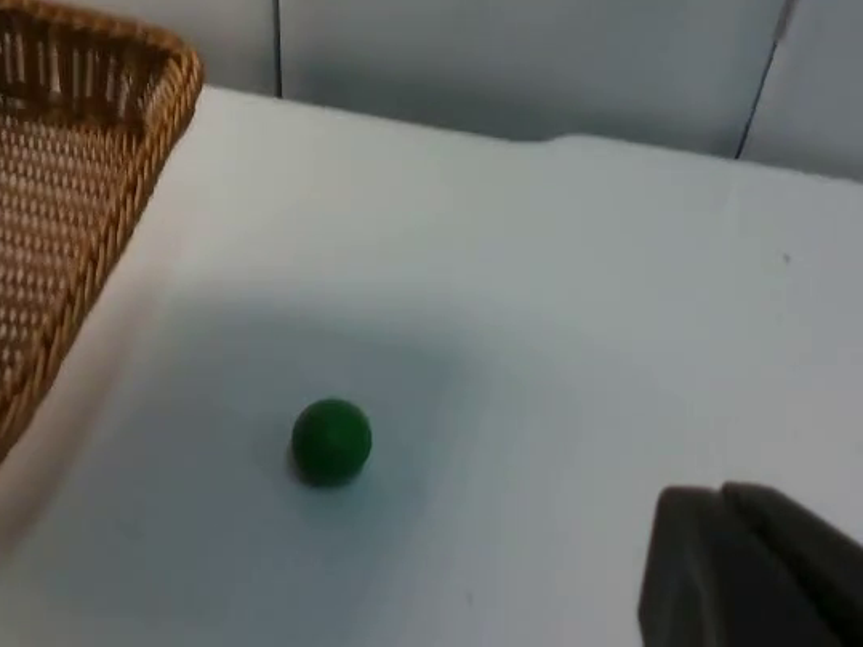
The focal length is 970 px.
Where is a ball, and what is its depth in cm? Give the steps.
Pixel: (332, 439)
Opposite edges: (331, 397), (331, 487)
Size in pixels = 487 - 397 = 90 px
Physical size ≈ 4.9 cm
Distance = focal length · physical size / size in pixels = 970 · 4.9 / 90 = 52.8 cm
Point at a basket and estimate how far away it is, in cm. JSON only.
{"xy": [16, 199], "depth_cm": 59.5}
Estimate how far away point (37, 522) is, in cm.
51.1
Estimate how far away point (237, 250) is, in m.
0.691
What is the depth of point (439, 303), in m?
0.657
